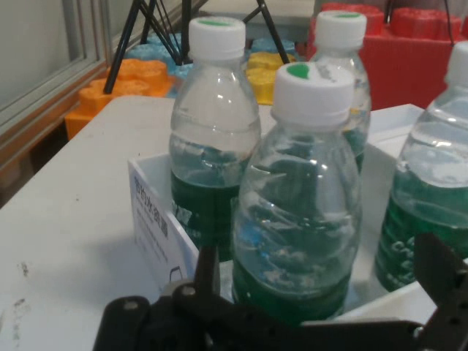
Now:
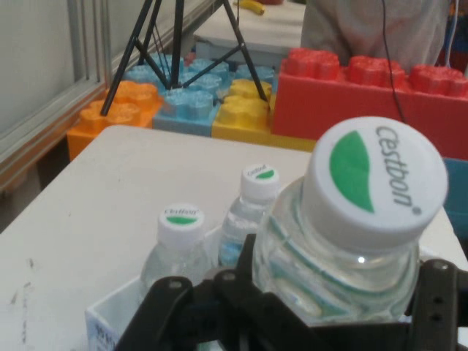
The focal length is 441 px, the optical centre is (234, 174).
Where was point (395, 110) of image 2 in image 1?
hidden
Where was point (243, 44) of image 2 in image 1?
[264, 5]
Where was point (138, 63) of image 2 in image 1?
[140, 43]
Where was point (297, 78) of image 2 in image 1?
hidden
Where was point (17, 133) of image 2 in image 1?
[4, 115]
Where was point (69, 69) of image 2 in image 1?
[63, 46]
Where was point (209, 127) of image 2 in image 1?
hidden
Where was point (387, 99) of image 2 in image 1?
[445, 53]
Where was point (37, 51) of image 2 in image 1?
[24, 21]
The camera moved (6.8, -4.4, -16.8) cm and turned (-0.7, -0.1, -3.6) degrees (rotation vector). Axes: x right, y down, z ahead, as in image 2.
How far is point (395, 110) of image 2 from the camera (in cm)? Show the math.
Same point in image 1: hidden, so can't triangulate
Depth by eye ≈ 103.2 cm
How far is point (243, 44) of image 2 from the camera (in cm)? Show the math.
Same point in image 1: (264, 5)
Lens distortion: small
Corrected for the turn = (264, 5) rotated by (0.7, 0.1, 3.6) degrees = (276, 1)
Shift in y = 1 - 44 = -43 px
Pixels from centre = 1 - 174 = -173 px
Depth = (focal length × move down - pixels from centre × move ahead) / shift = (441 × (-4.4) - (-173) × (-16.8)) / (-43) = (-1940.4 - 2906.4) / (-43) = -4846.8 / (-43) = 112.7 cm
